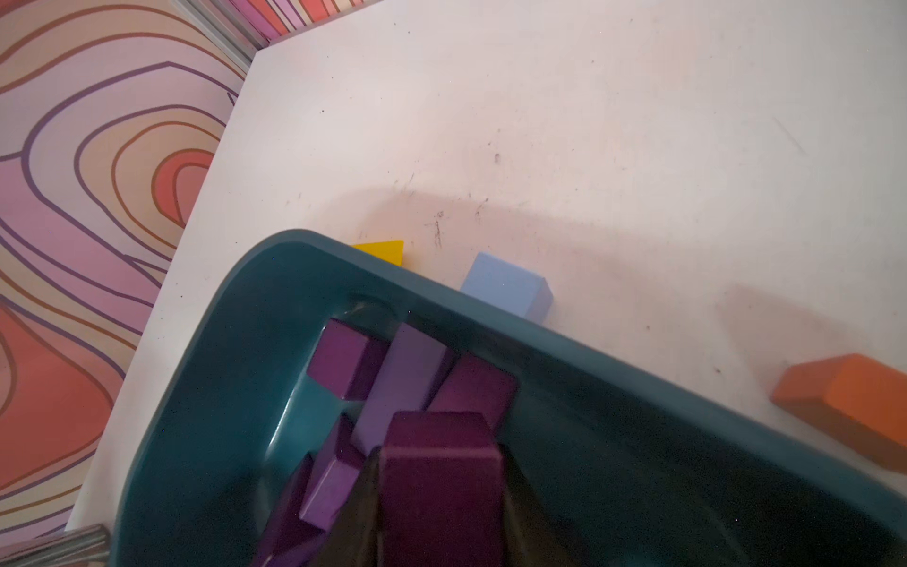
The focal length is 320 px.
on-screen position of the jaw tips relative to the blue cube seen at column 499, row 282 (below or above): below
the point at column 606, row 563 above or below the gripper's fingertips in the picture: below
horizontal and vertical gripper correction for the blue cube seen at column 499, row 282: 0.025m right, 0.028m up
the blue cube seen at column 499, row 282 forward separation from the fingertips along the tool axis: 0.059m
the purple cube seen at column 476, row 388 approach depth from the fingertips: 0.045m
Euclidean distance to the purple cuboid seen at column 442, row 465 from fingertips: 0.029m
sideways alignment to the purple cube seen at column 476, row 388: 0.016m right
